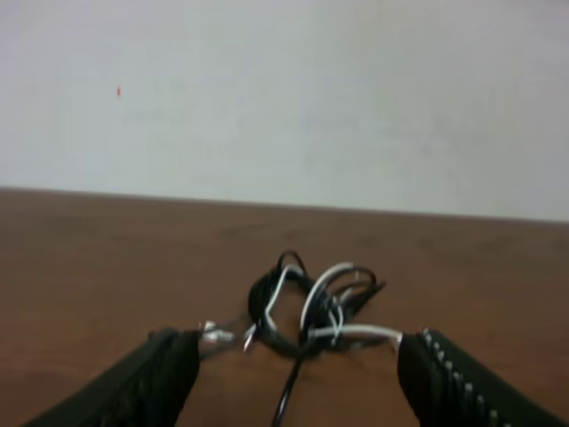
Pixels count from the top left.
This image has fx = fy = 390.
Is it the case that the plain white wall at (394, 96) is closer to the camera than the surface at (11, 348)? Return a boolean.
False
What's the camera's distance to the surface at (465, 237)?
I'd say 0.595 m.
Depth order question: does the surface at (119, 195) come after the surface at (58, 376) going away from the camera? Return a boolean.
True
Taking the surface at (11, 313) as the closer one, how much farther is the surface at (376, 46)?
0.156 m.
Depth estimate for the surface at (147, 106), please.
Somewhere near 0.567 m.
